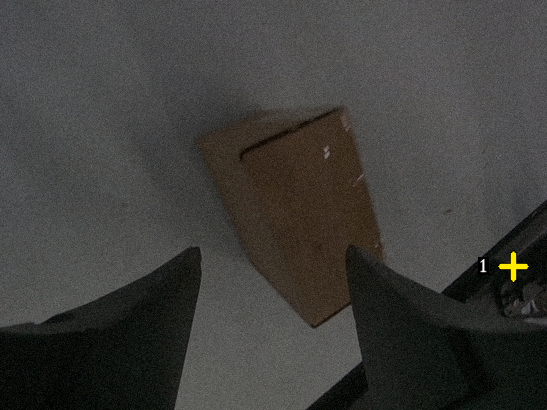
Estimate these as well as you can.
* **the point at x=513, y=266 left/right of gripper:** right
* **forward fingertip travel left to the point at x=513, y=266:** 137 millimetres
